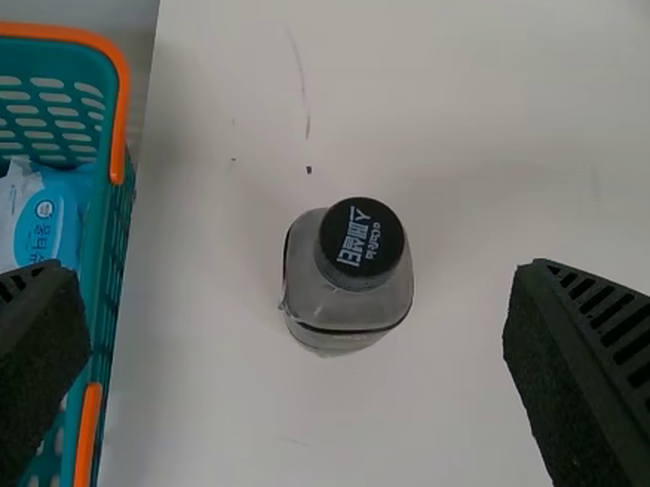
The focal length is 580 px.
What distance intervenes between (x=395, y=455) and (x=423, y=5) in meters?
0.367

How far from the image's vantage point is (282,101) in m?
0.457

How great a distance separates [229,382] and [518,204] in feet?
0.826

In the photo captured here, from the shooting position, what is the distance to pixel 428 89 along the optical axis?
47.0 centimetres

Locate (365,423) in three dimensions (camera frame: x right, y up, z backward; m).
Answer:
(0.027, -0.119, -0.386)

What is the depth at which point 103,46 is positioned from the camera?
40.0 cm

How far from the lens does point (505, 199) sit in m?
0.444

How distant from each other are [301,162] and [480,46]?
190 millimetres

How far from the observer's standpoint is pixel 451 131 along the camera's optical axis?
45.9 centimetres

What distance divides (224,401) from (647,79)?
1.435 feet

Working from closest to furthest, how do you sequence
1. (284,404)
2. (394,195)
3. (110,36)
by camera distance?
(284,404)
(394,195)
(110,36)

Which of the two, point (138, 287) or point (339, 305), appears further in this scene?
point (138, 287)

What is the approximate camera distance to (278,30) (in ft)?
1.566

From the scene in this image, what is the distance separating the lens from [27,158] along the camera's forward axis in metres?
0.540

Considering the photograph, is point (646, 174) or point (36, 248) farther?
point (36, 248)

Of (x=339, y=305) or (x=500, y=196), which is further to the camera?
(x=500, y=196)

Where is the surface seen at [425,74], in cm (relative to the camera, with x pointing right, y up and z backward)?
(8.3, 14.0, -47.4)

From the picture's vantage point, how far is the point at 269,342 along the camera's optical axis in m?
0.398

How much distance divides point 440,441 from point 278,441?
0.107 metres

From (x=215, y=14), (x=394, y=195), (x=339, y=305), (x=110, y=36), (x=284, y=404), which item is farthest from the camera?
(x=110, y=36)

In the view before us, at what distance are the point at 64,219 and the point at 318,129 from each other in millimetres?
240

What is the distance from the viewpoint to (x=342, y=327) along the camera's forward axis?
278mm

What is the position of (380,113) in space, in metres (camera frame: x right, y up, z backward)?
(0.045, 0.104, -0.460)
